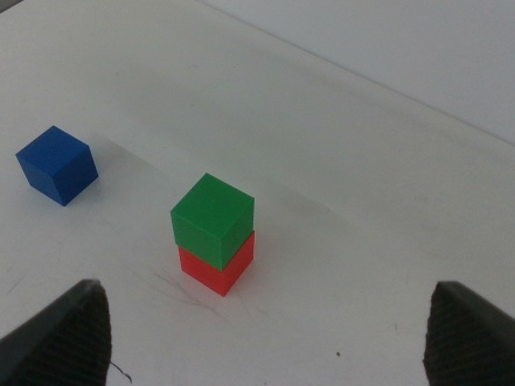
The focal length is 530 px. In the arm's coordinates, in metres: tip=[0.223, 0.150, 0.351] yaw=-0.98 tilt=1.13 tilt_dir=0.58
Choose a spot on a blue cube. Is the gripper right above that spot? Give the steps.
Blue cube: at (56, 165)
Going straight down, the gripper lands: below the picture
Offset right in the picture ~ -0.181 m
Offset up in the picture ~ 0.305 m
Picture right, in the arm's axes = (cos(yaw), sin(yaw)) = (cos(-0.98), sin(-0.98)) = (0.557, -0.830)
Picture up, in the arm's axes = (-sin(yaw), cos(yaw)) = (0.830, 0.557)
Move = offset right * picture right + offset up * picture up = -0.181 * (0.557, -0.830) + 0.305 * (0.830, 0.557) = (0.152, 0.320) m
Target = tip + move = (0.223, 0.150) + (0.152, 0.320) = (0.375, 0.470) m
Distance to move = sqrt(0.152**2 + 0.320**2) = 0.354 m
Lined up (within 0.02 m)? 0.354 >= 0.02, so no
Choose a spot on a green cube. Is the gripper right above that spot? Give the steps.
Green cube: at (213, 213)
Going straight down, the gripper lands: below the picture
Offset right in the picture ~ -0.025 m
Offset up in the picture ~ 0.218 m
Picture right, in the arm's axes = (cos(yaw), sin(yaw)) = (cos(-0.98), sin(-0.98)) = (0.557, -0.830)
Picture up, in the arm's axes = (-sin(yaw), cos(yaw)) = (0.830, 0.557)
Move = offset right * picture right + offset up * picture up = -0.025 * (0.557, -0.830) + 0.218 * (0.830, 0.557) = (0.167, 0.142) m
Target = tip + move = (0.223, 0.150) + (0.167, 0.142) = (0.390, 0.292) m
Distance to move = sqrt(0.167**2 + 0.142**2) = 0.219 m
Lined up (within 0.02 m)? 0.219 >= 0.02, so no
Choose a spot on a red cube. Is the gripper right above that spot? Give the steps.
Red cube: at (221, 279)
Going straight down, the gripper lands: below the picture
Offset right in the picture ~ -0.018 m
Offset up in the picture ~ 0.203 m
Picture right, in the arm's axes = (cos(yaw), sin(yaw)) = (cos(-0.98), sin(-0.98)) = (0.557, -0.830)
Picture up, in the arm's axes = (-sin(yaw), cos(yaw)) = (0.830, 0.557)
Move = offset right * picture right + offset up * picture up = -0.018 * (0.557, -0.830) + 0.203 * (0.830, 0.557) = (0.158, 0.128) m
Target = tip + move = (0.223, 0.150) + (0.158, 0.128) = (0.381, 0.278) m
Distance to move = sqrt(0.158**2 + 0.128**2) = 0.203 m
Lined up (within 0.02 m)? 0.203 >= 0.02, so no
